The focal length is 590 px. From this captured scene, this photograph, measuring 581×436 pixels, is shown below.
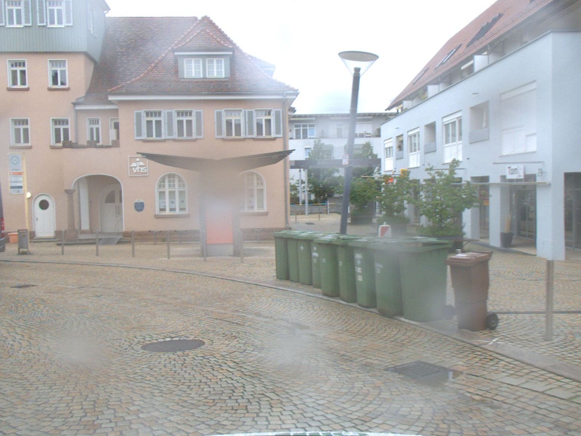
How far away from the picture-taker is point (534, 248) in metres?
23.7

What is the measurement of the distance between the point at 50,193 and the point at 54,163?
1.55 metres

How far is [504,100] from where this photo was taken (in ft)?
79.1

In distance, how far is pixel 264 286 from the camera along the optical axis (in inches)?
502

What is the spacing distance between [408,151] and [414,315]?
33.5 metres

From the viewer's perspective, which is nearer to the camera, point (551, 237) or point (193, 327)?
point (193, 327)

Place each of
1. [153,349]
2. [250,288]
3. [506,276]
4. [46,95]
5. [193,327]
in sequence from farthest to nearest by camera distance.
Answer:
[46,95], [506,276], [250,288], [193,327], [153,349]

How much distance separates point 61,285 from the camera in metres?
15.0

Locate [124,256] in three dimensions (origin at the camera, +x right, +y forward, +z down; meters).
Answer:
(-6.25, 22.00, 1.37)

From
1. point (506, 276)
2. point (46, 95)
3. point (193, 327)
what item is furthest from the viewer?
point (46, 95)

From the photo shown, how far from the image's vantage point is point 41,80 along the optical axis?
3179 cm

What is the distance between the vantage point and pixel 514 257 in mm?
19793

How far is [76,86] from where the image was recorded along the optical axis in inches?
1258

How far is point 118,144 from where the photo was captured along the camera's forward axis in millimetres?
29416

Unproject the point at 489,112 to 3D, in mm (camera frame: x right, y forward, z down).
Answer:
(9497, 27996, -4793)

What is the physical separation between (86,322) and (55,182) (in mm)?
24579

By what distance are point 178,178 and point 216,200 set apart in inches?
425

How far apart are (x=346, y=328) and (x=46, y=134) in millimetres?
27999

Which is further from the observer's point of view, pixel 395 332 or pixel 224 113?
pixel 224 113

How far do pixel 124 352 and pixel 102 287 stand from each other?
766 cm

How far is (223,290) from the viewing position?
12.6 meters

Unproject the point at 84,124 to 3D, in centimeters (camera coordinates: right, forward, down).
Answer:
(-1127, 3213, -486)

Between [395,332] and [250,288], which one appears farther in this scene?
[250,288]
